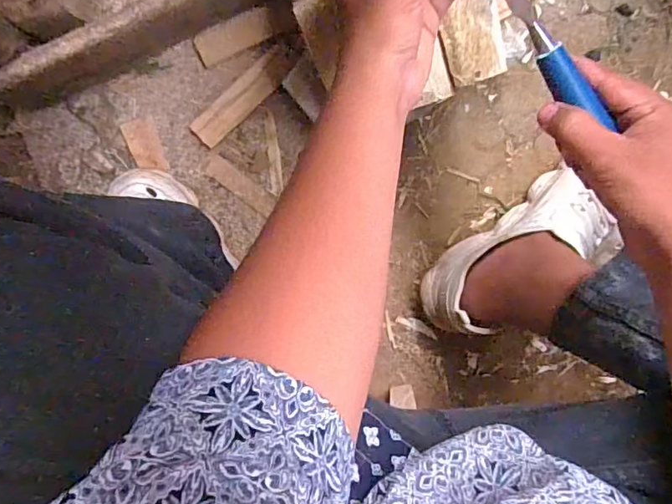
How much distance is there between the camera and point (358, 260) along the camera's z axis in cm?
27.8

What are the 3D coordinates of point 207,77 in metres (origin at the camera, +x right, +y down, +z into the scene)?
(-0.138, -0.190, 0.569)

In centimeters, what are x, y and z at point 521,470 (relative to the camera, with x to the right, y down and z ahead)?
(10.5, 12.3, 29.4)

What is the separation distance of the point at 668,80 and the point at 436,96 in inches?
12.24

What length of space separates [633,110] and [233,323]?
10.77 inches

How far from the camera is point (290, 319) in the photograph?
0.248m

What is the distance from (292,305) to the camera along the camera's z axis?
0.252m

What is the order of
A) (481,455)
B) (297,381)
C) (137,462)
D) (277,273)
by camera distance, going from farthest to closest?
(481,455) → (277,273) → (297,381) → (137,462)

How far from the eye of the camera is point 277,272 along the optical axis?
0.856 feet

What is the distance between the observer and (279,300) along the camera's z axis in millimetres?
253

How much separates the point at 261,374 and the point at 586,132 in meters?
0.236

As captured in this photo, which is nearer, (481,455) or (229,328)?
(229,328)

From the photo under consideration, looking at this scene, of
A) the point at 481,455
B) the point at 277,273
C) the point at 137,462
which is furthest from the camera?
the point at 481,455

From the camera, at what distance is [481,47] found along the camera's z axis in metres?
0.436

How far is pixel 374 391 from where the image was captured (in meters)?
0.640

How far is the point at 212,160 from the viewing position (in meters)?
0.587

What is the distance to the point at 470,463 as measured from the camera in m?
0.298

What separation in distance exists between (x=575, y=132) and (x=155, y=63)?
0.449 metres

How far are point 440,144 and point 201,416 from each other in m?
0.456

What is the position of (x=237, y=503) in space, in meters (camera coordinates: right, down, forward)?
(-0.035, 0.090, 0.194)

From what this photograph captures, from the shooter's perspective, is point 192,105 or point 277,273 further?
point 192,105

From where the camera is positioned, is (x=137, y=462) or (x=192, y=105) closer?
(x=137, y=462)

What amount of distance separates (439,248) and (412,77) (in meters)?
0.298
